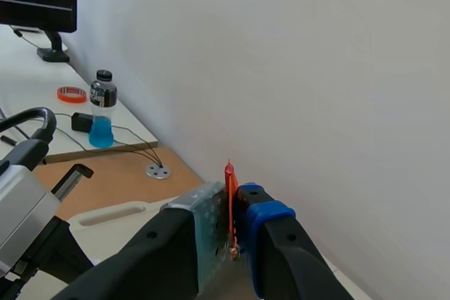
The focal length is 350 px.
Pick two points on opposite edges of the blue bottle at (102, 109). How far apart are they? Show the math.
Physical size ≈ 22.7 cm
Edges: (102, 147), (104, 70)
Size in the image = sqrt((104 - 102)^2 + (147 - 70)^2) = 77 px
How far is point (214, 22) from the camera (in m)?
0.877
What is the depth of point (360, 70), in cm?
64.1
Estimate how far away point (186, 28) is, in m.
0.962
